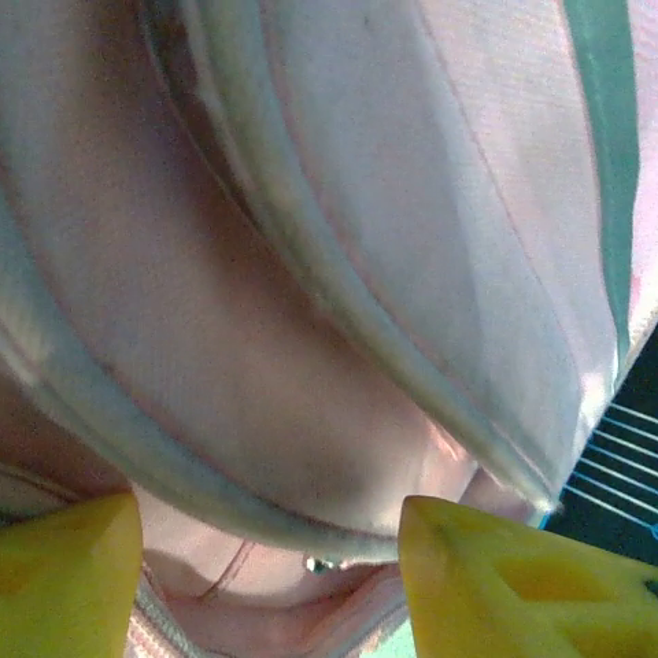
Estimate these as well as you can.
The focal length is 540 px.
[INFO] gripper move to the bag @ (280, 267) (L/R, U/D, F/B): Right 0.2 centimetres, up 4.1 centimetres and forward 1.6 centimetres.
